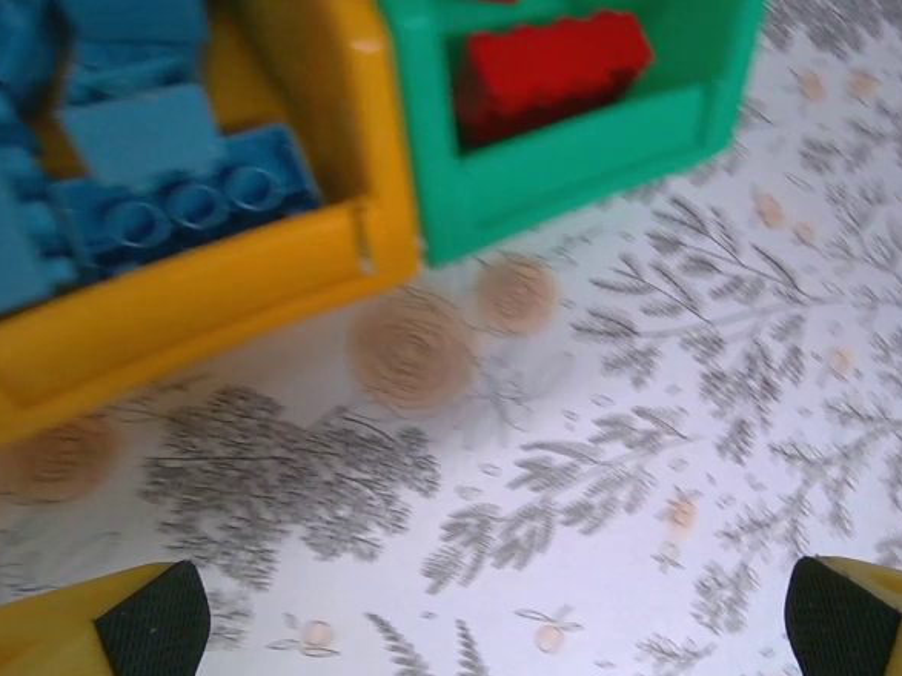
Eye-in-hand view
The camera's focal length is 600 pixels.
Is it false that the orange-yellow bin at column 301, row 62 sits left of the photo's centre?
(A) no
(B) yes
A
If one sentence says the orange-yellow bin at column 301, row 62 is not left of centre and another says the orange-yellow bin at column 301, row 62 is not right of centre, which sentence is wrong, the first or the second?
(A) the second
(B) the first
B
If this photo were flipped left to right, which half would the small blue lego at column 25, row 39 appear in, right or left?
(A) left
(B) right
B
